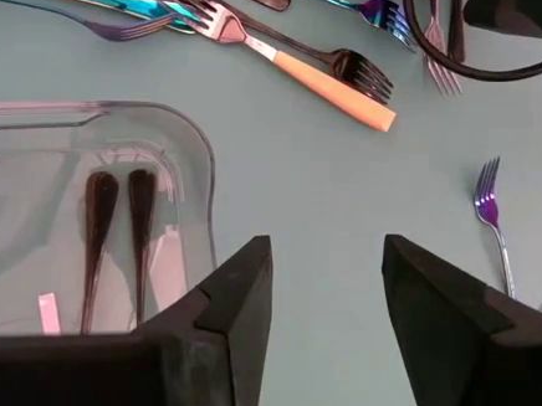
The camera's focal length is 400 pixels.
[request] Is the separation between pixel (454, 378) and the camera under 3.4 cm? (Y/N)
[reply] N
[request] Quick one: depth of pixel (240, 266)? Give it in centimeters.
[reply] The depth is 8.8 cm.
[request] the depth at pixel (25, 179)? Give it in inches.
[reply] That's 10.4 in.
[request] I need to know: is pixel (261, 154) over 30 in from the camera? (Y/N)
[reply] N
